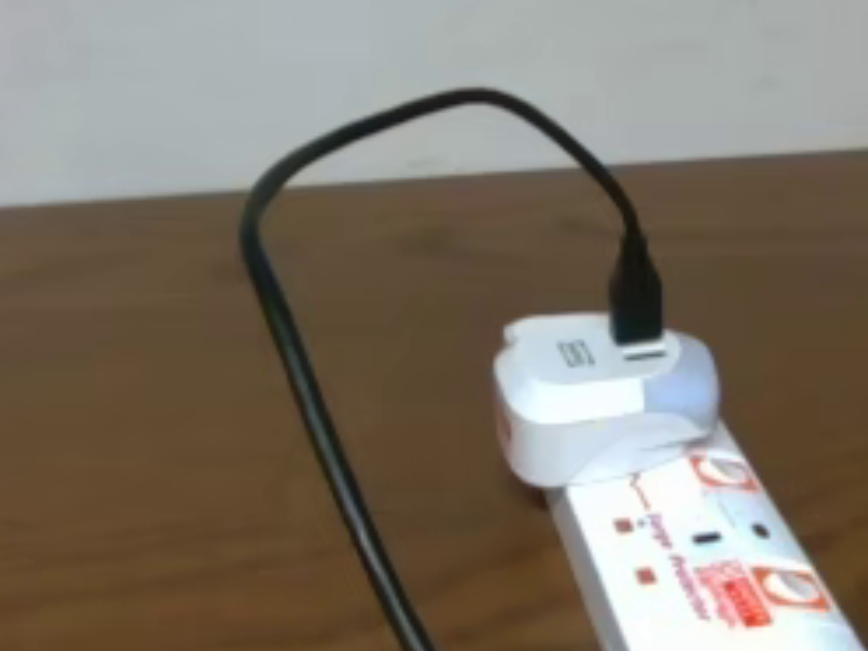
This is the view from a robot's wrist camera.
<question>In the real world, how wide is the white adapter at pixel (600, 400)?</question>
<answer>The white adapter at pixel (600, 400) has a width of 0.068 metres.</answer>
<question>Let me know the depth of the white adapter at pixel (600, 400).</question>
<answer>The camera sees the white adapter at pixel (600, 400) at a depth of 0.349 metres.</answer>
